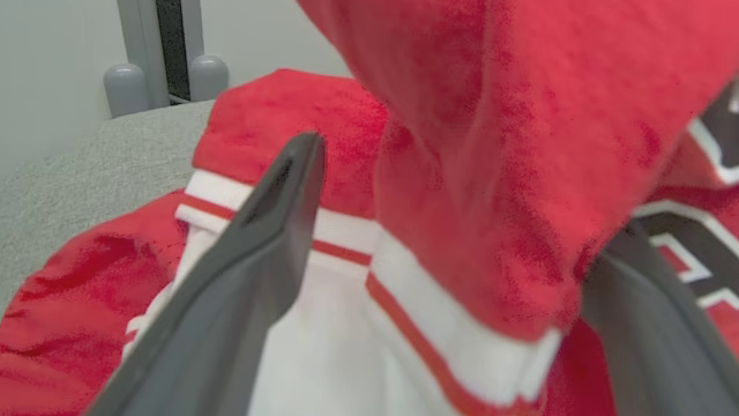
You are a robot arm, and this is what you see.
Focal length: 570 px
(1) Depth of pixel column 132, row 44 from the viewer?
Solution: 59.3 centimeters
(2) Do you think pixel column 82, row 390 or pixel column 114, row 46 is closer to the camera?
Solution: pixel column 82, row 390
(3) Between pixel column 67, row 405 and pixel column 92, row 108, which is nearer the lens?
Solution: pixel column 67, row 405
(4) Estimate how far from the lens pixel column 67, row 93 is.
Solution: 60.1 centimeters
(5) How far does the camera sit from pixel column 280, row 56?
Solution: 65.8 centimeters
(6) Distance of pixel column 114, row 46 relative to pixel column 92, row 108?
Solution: 7.5 centimeters
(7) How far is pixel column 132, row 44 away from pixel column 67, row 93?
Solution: 8.1 centimeters
